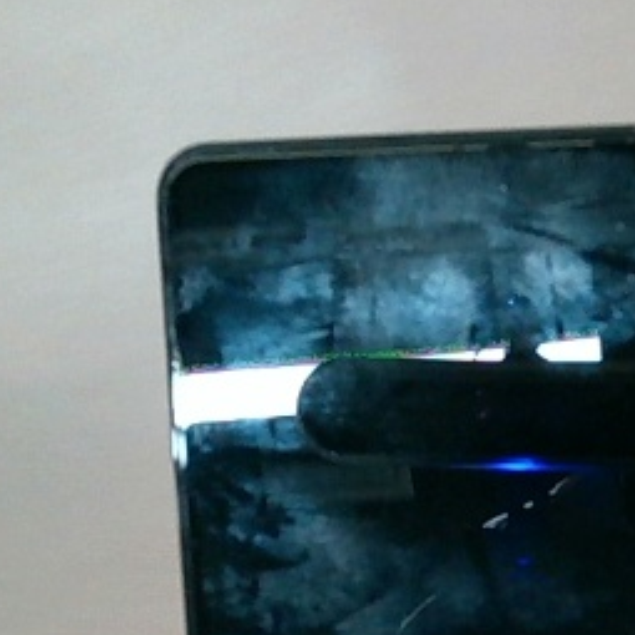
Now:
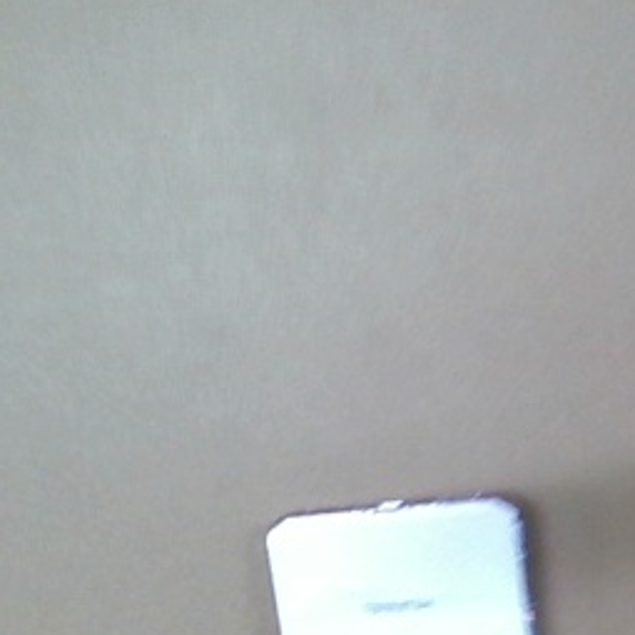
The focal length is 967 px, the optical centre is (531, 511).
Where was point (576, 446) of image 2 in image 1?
hidden
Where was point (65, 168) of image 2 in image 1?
[12, 287]
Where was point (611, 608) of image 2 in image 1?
out of view
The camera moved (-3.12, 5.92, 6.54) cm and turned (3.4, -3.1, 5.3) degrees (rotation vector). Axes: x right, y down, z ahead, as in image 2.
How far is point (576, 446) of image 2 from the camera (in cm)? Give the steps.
In image 1: hidden, so can't triangulate
Estimated depth ≈ 29.2 cm
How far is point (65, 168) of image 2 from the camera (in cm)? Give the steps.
In image 1: (12, 287)
Lens distortion: small
With the camera's turn undone = (12, 287) rotated by (-3.4, 3.1, -5.3) degrees = (67, 396)
Shift in y = 396 - 168 = 228 px
Pixels from centre = 396 - 511 = -115 px
Depth = (focal length × move down - pixels from centre × move ahead) / shift = (967 × 5.92 - (-115) × 6.54) / 228 = (5724.64 - (-752.1)) / 228 = 6476.74 / 228 = 28.4 cm
